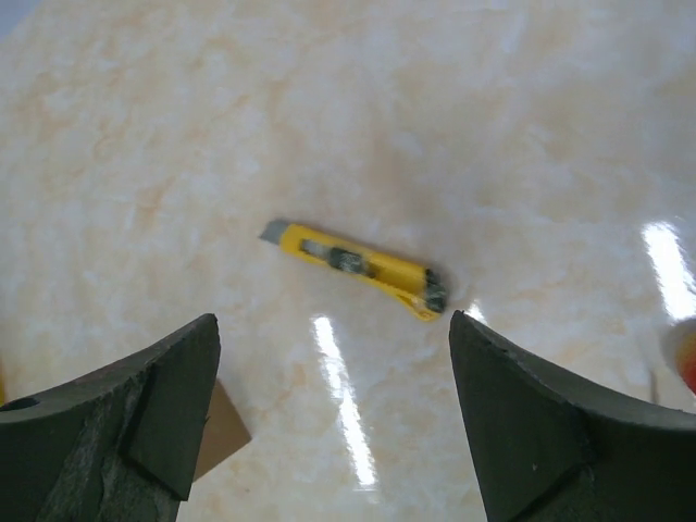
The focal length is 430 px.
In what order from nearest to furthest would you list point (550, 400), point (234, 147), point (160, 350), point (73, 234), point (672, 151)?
point (550, 400) → point (160, 350) → point (672, 151) → point (234, 147) → point (73, 234)

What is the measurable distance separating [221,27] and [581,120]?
27.7 centimetres

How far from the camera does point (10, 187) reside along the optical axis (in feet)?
1.59

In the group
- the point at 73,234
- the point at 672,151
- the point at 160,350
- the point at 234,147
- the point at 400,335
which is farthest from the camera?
the point at 73,234

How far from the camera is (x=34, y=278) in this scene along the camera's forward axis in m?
0.48

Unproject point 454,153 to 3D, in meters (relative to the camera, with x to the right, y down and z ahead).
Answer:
(0.067, -0.069, 0.267)

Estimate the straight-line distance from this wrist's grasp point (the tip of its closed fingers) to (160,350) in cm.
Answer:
6.1

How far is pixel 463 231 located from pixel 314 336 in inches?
5.28

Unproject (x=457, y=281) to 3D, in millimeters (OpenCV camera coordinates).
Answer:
(70, 11, 271)

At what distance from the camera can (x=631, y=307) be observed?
23.1 cm

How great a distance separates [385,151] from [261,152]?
0.10 meters

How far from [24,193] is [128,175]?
176 mm

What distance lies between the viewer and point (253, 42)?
32.7 cm

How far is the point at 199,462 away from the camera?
315 mm

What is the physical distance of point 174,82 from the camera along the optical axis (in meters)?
0.36

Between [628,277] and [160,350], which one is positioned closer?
[160,350]

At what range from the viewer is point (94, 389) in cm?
8.3

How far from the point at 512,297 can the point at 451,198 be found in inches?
2.82

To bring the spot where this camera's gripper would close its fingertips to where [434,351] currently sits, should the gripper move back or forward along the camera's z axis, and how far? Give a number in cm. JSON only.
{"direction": "forward", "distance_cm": 13.2}

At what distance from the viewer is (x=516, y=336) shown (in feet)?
0.85

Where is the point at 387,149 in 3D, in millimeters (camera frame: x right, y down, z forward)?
(27, -77, 286)

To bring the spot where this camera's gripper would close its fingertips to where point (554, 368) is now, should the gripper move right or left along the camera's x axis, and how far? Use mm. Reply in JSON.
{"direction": "right", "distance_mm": 51}

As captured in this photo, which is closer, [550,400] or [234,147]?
[550,400]

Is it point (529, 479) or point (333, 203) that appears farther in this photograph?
point (333, 203)

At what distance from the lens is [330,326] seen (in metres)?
0.31

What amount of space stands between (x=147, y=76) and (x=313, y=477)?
1.219 feet

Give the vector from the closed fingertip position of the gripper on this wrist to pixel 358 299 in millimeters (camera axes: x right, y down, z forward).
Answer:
(11, 5, 154)
